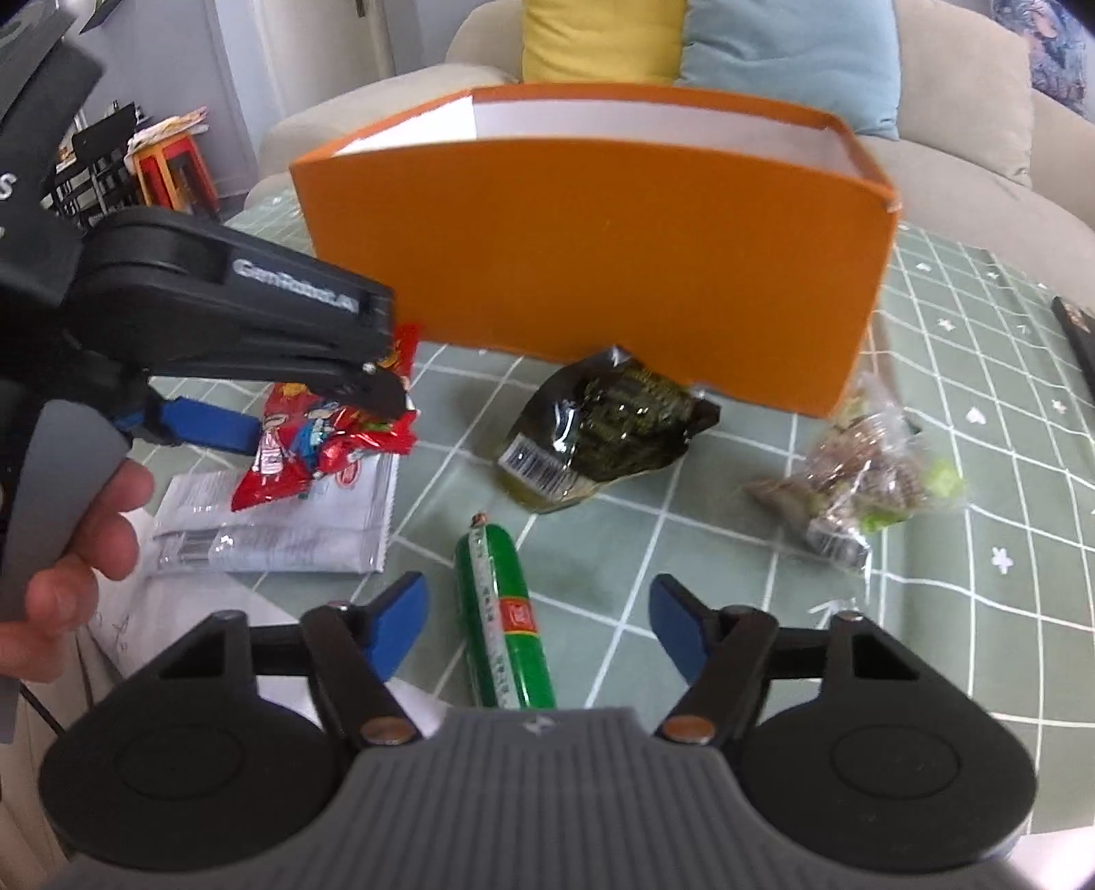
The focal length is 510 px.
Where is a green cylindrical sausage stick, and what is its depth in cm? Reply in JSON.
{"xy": [507, 663], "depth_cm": 13.7}
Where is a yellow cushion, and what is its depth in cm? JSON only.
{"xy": [621, 41], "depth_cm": 78.6}
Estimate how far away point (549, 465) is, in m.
0.204
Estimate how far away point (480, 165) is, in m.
0.190
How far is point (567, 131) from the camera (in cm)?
34.9
